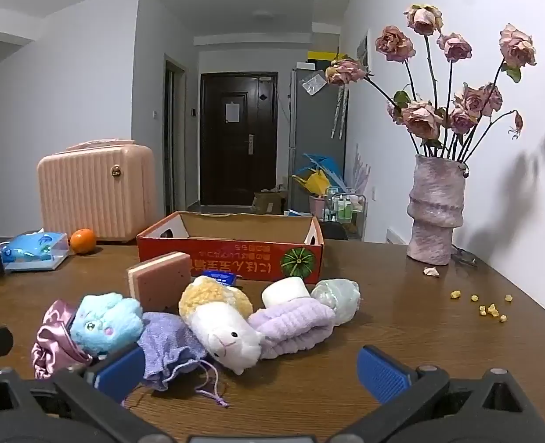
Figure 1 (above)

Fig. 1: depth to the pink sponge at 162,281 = 42.7 cm
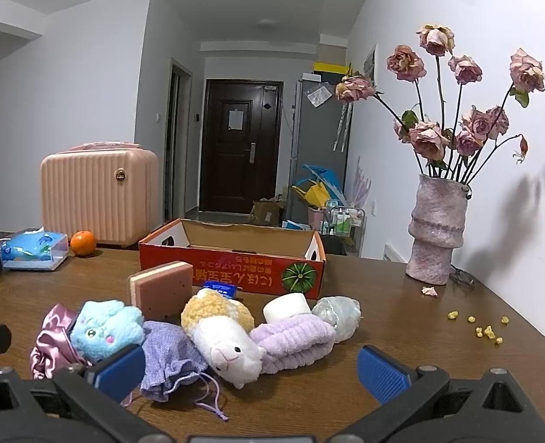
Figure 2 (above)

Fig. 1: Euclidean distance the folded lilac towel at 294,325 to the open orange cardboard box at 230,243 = 22.9 cm
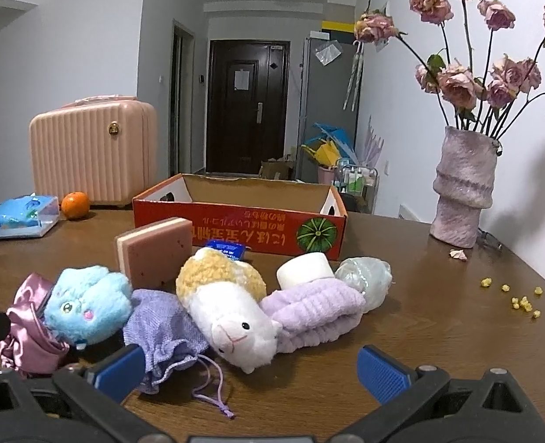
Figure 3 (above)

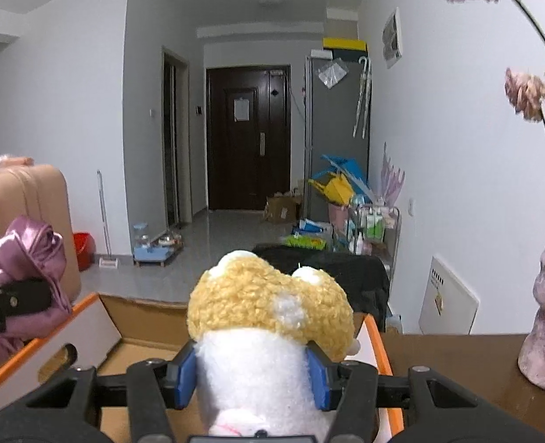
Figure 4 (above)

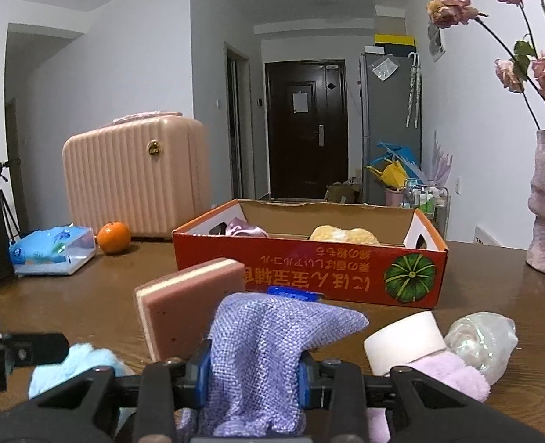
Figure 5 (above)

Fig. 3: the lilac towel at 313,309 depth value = 28.1 cm
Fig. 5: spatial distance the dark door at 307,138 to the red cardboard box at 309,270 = 458.8 cm
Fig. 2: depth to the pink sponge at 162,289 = 42.2 cm
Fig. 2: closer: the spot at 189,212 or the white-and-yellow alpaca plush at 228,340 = The white-and-yellow alpaca plush at 228,340
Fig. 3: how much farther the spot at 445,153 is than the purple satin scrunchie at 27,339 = 40.0 cm
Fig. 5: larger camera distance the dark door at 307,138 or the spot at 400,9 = The dark door at 307,138
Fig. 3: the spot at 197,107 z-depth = 431.2 cm
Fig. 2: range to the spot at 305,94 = 307.3 cm
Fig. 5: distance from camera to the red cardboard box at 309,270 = 35.8 cm
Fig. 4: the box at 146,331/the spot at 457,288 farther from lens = The spot at 457,288
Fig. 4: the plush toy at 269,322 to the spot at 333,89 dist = 280.9 cm
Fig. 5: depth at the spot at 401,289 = 33.6 cm
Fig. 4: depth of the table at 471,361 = 33.5 cm
